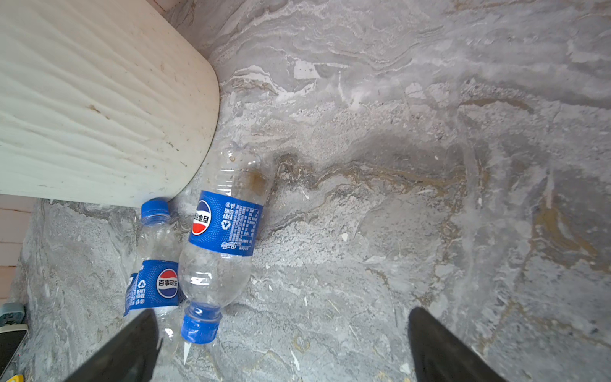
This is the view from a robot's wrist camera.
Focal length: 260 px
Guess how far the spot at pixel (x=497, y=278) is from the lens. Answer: Looks like 16.7 centimetres.
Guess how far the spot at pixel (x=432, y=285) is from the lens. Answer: Looks like 18.0 centimetres.
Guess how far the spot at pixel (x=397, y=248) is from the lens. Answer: Looks like 19.3 centimetres.
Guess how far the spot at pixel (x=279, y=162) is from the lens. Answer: Looks like 25.2 centimetres.
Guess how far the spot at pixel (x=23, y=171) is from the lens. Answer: Looks like 18.0 centimetres.
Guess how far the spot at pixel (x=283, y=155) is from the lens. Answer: Looks like 25.1 centimetres.
